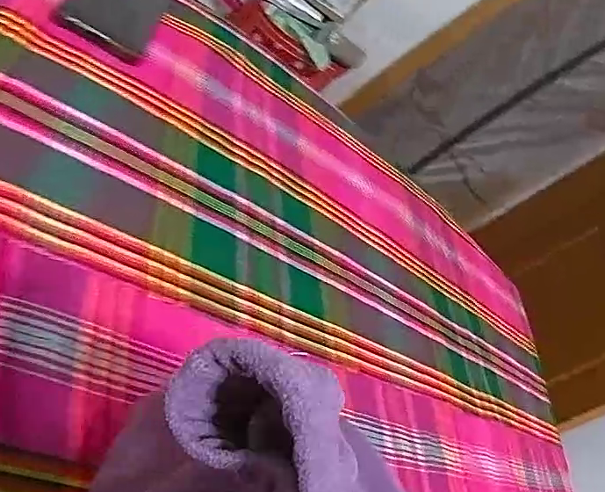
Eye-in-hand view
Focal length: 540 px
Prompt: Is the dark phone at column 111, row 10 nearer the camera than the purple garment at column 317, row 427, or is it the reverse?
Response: The purple garment

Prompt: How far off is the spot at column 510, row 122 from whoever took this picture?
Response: Around 188.3 centimetres

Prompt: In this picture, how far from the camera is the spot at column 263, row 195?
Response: Around 40.4 centimetres

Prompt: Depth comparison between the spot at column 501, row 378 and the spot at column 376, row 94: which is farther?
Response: The spot at column 376, row 94

